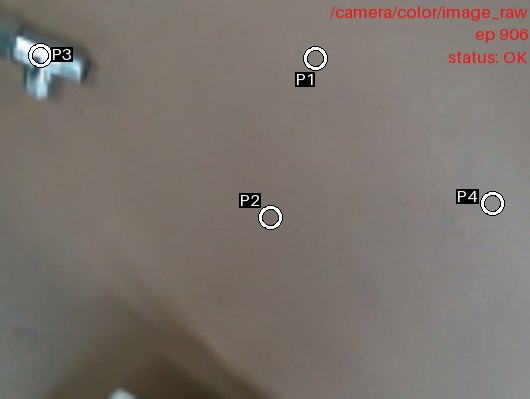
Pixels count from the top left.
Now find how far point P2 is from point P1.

5.1 inches or so.

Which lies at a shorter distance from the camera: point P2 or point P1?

Should be point P1.

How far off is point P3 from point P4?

They're about 13.4 inches apart.

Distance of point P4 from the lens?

Somewhere near 16.4 inches.

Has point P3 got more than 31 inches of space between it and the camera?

No

